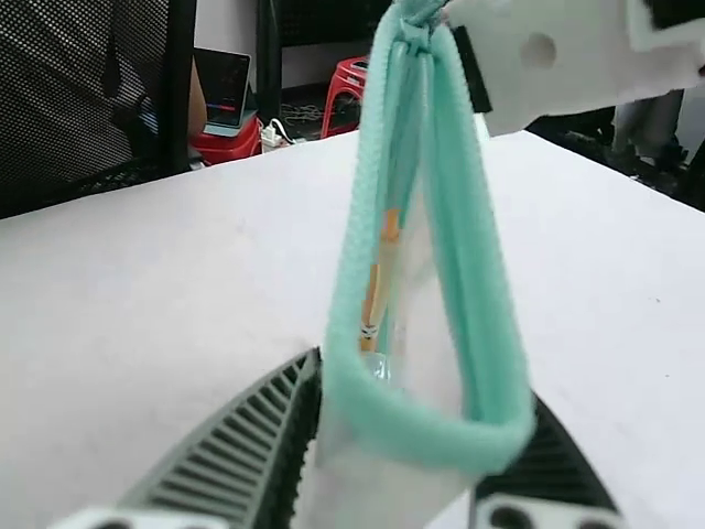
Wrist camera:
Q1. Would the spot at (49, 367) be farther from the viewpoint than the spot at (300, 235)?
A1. no

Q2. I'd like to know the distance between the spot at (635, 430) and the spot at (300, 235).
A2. roughly 0.295 meters

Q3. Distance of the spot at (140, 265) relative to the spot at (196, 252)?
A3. roughly 0.044 meters

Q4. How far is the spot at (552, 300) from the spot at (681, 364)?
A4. roughly 0.102 meters

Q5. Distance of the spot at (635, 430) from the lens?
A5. roughly 0.326 meters

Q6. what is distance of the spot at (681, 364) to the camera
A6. roughly 0.377 meters

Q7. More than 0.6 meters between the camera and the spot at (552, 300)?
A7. no

